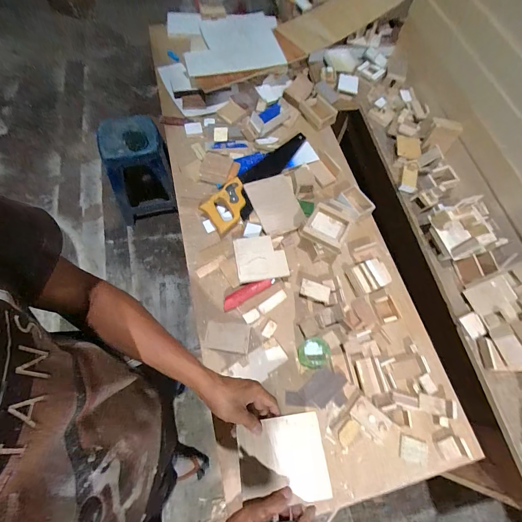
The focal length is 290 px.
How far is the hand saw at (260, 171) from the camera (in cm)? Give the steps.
Endpoints: (209, 220), (305, 141)
Actual size: about 35.1 cm
Apparent size = sqrt((305 - 209)^2 + (220 - 141)^2) = 124 px
Distance from the camera = focal length * actual size / apparent size = 290 * 35.1 / 124 = 82.1 cm
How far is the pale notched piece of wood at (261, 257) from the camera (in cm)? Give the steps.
Endpoints: (235, 262), (285, 254)
Actual size: about 12.1 cm
Apparent size = sqrt((285 - 235)^2 + (262 - 254)^2) = 51 px
Distance from the camera = focal length * actual size / apparent size = 290 * 12.1 / 51 = 68.8 cm
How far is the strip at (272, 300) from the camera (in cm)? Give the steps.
Endpoints: (259, 311), (285, 293)
Actual size: about 7.6 cm
Apparent size = sqrt((285 - 259)^2 + (311 - 293)^2) = 32 px
Distance from the camera = focal length * actual size / apparent size = 290 * 7.6 / 32 = 68.9 cm
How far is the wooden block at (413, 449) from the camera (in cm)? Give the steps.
Endpoints: (413, 437), (413, 463)
Actual size: about 5.3 cm
Apparent size = 463 - 437 = 26 px
Distance from the camera = focal length * actual size / apparent size = 290 * 5.3 / 26 = 59.1 cm
